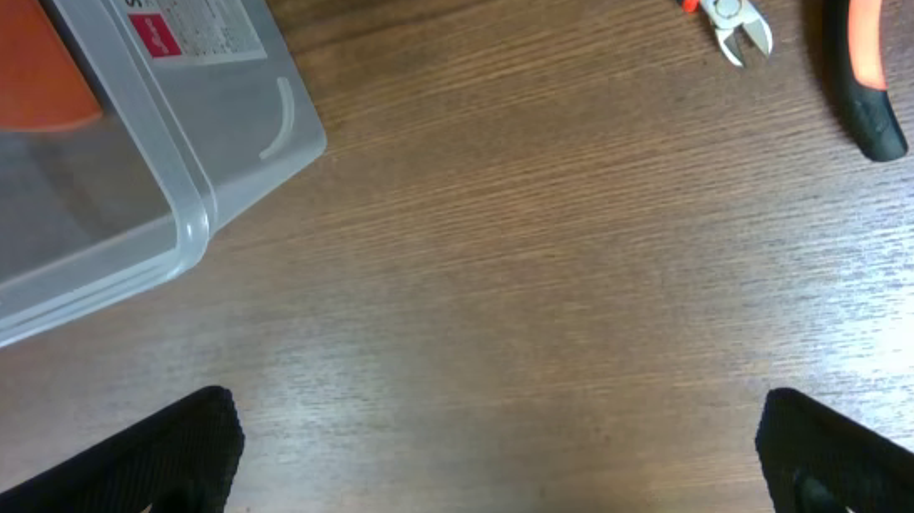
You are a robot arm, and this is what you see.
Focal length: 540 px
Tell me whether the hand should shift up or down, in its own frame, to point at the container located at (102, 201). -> Down.
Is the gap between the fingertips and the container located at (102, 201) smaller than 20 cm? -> No.
